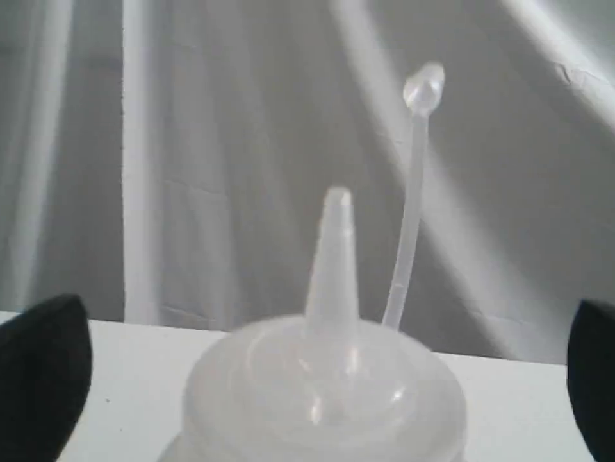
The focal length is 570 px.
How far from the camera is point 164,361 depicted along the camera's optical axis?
404 millimetres

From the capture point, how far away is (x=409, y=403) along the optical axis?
39.0 cm

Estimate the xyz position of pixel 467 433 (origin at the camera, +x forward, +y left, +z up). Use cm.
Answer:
(37.1, -10.3, -13.0)

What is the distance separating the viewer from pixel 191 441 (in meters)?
0.334

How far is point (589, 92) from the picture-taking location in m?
0.806

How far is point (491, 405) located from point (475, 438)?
0.044 m

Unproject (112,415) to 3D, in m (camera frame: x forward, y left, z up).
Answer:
(0.348, 0.115, -0.109)

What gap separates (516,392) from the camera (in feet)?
1.392

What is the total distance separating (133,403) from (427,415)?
0.615 ft

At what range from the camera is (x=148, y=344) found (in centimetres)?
42.0

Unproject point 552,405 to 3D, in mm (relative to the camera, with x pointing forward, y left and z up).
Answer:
(416, -178, -126)

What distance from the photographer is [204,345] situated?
42.8 cm

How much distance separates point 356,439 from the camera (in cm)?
34.8

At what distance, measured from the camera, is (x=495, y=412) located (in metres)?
0.395

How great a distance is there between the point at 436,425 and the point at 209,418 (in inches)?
5.67
